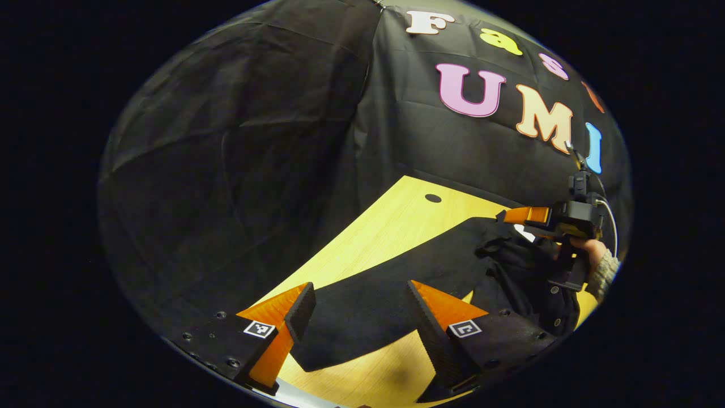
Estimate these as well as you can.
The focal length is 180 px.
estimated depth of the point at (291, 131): 43.0 centimeters
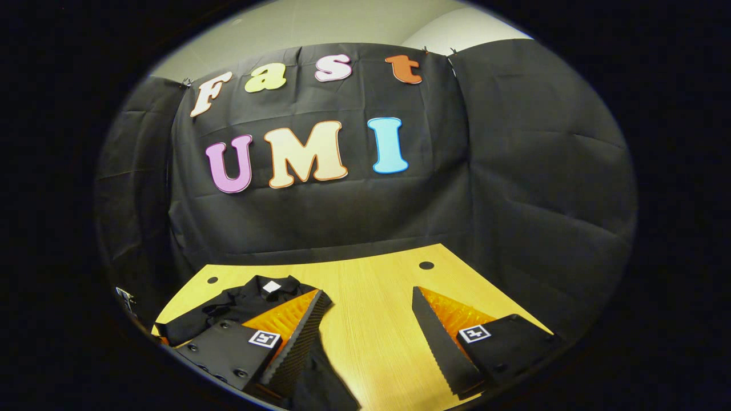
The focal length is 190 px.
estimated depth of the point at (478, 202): 84.8 centimeters
